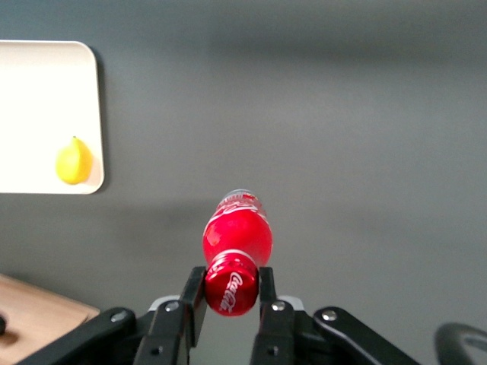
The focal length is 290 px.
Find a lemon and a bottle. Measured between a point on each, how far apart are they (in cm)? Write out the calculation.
Lemon: pixel (74, 157), depth ≈ 51.4 cm
Bottle: pixel (237, 235), depth ≈ 18.4 cm
Difference across the image ≈ 30.8 cm
Depth difference = 51.4 - 18.4 = 33.0 cm
Total distance = sqrt(difference across the image^2 + depth difference^2) = sqrt(30.8^2 + 33.0^2) = 45.1 cm
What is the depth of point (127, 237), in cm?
57.6
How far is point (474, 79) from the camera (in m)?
0.535
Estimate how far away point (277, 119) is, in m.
0.544
